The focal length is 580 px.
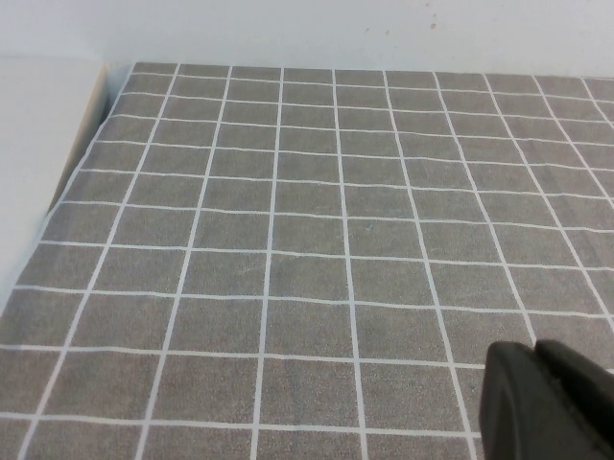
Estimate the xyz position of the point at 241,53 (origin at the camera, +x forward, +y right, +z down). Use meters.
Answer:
(0.597, -0.063, -0.190)

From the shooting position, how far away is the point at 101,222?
390mm

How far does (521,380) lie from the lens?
0.305 ft

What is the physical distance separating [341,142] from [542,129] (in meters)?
0.192

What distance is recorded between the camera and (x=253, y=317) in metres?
0.333

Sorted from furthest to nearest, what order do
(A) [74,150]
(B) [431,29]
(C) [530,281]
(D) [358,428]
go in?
(B) [431,29], (A) [74,150], (C) [530,281], (D) [358,428]

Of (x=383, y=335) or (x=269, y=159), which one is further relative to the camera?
(x=269, y=159)

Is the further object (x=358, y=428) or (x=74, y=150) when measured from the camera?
(x=74, y=150)

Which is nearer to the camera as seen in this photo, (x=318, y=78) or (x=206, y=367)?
(x=206, y=367)

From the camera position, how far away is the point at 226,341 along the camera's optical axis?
0.319 meters

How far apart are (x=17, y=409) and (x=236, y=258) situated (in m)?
0.149

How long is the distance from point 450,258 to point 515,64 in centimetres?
33.1

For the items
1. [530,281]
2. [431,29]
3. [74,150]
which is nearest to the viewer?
[530,281]

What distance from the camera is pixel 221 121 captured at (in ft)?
1.674

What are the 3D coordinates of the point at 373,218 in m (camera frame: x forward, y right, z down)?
(0.415, 0.051, -0.014)

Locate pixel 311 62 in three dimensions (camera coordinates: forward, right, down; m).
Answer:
(0.606, 0.008, -0.183)

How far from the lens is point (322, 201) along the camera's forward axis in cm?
42.7

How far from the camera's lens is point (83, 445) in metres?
0.267

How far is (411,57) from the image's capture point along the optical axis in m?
0.608

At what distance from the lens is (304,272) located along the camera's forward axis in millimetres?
366

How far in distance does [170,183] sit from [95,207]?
57mm

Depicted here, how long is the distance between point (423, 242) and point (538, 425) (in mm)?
321

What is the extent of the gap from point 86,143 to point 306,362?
0.977 feet
